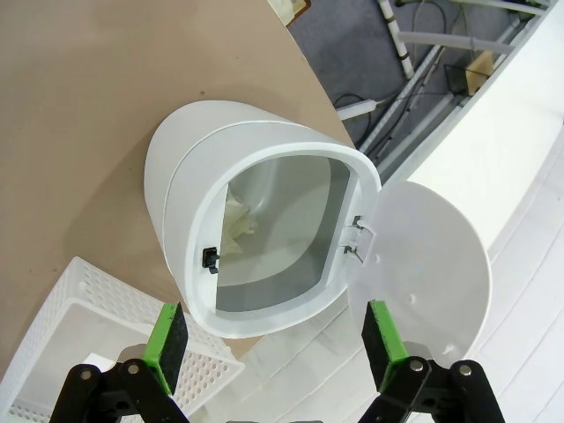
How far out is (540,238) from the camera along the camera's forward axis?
3.724ft

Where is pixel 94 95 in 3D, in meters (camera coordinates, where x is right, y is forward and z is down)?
(-0.142, 0.201, -0.093)

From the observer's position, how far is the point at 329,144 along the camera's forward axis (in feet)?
0.522

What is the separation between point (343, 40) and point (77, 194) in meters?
1.371

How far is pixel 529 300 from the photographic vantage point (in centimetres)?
104.4

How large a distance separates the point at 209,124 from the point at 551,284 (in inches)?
59.39

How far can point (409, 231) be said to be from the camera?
167 mm

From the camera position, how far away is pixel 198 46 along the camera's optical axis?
0.225 meters

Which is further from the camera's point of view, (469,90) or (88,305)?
(469,90)

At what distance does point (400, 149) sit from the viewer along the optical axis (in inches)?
69.48

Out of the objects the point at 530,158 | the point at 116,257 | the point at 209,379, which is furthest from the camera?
the point at 530,158

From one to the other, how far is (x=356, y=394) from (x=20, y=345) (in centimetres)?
121.6

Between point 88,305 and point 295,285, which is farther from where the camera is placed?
point 295,285

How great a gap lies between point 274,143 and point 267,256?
6.06 inches

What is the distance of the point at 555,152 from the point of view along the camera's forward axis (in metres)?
1.272

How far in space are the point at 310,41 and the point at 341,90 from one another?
0.948 feet

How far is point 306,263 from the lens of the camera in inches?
10.29

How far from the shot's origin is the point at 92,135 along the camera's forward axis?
0.214 m

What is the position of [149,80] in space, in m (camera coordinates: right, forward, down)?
(-0.103, 0.219, -0.108)

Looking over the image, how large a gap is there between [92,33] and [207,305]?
20.8 cm

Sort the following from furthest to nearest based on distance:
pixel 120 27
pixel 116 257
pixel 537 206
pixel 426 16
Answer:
pixel 426 16 > pixel 537 206 > pixel 116 257 > pixel 120 27

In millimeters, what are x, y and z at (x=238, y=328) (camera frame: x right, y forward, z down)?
(-28, 197, 70)

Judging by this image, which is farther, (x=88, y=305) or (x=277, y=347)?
(x=277, y=347)
